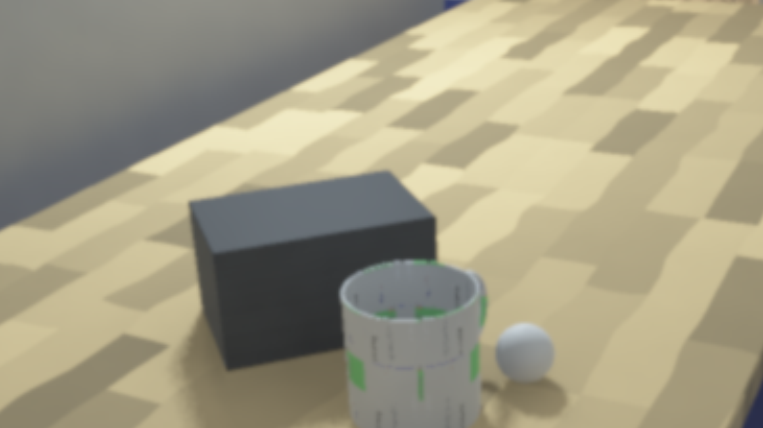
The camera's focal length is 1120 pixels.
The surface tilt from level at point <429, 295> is 90°.
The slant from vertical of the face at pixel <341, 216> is 90°.
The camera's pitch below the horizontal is 22°.
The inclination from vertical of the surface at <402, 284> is 0°.
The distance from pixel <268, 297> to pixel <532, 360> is 0.20 metres.
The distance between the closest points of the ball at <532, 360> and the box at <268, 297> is 0.08 metres.
